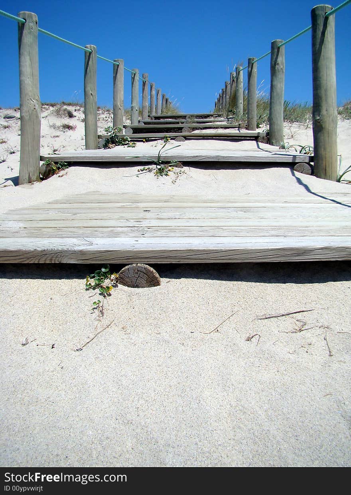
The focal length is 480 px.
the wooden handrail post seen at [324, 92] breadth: 0.11m
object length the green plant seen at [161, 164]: 0.30m
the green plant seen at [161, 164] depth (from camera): 2.85m
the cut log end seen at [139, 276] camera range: 1.59m
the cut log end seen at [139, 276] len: 0.14m
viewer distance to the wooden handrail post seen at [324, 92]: 2.49m
